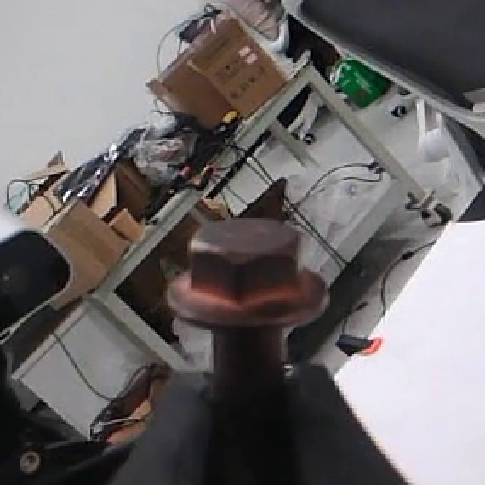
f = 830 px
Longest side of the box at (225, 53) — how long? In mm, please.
305 millimeters, roughly.
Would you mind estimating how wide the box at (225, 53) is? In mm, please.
roughly 205 millimeters
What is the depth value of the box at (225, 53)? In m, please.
Looks like 2.783 meters.
